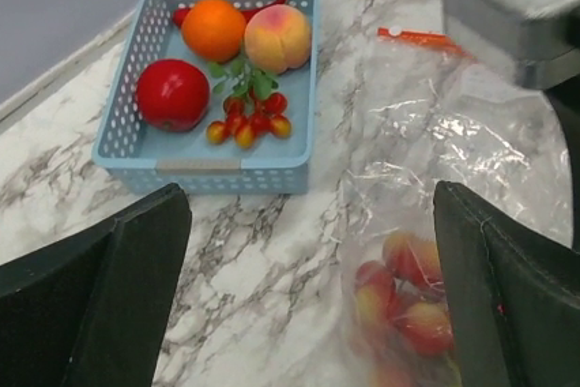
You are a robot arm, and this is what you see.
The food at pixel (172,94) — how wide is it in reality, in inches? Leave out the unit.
3.1
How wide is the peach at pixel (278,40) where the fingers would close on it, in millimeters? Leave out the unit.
77
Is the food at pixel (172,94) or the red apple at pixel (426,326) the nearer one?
red apple
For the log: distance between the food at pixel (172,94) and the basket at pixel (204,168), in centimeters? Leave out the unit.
11.1
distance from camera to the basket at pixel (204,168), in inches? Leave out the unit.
19.4
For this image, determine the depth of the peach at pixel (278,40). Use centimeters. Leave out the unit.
60.3
